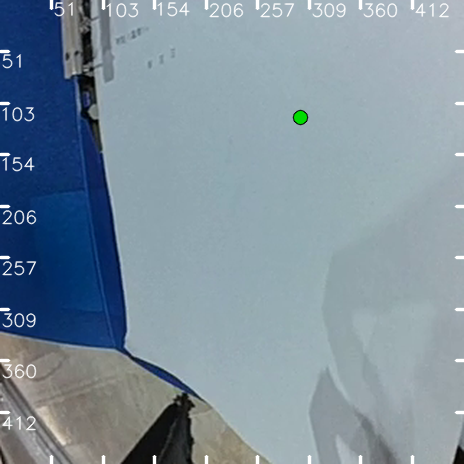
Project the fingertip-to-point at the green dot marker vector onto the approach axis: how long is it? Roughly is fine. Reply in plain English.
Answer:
0.08 m in the pointing direction.
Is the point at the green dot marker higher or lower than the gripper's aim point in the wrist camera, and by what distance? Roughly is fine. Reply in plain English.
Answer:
It's 0.04 m up.
